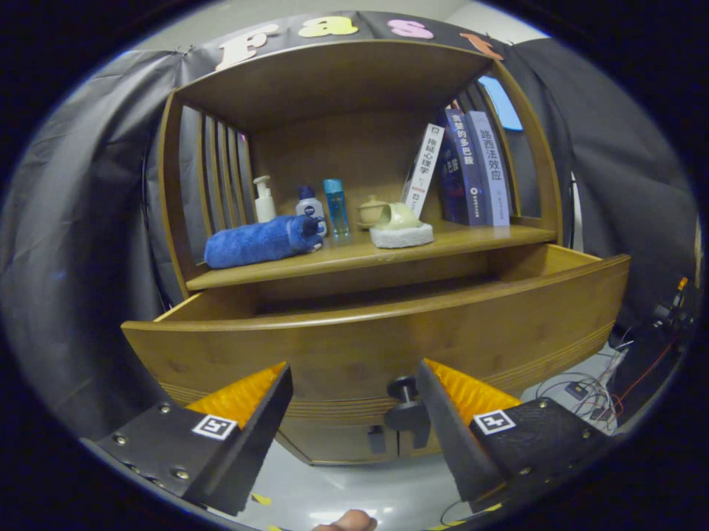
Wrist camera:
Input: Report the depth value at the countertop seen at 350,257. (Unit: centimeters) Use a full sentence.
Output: The estimated depth of the countertop seen at 350,257 from the camera is 27.2 cm.
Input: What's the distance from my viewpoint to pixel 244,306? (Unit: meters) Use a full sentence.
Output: From the lens, pixel 244,306 is about 0.390 m away.
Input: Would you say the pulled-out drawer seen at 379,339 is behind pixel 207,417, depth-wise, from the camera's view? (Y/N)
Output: Y
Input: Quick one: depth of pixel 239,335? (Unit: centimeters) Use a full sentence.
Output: The z-distance from the camera to pixel 239,335 is 15.0 cm.
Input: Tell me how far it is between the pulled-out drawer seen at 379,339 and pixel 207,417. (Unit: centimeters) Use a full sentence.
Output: Pixel 207,417 lies at a distance from the pulled-out drawer seen at 379,339 of about 11.3 cm.
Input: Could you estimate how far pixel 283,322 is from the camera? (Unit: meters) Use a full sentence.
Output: From the lens, pixel 283,322 is about 0.149 m away.
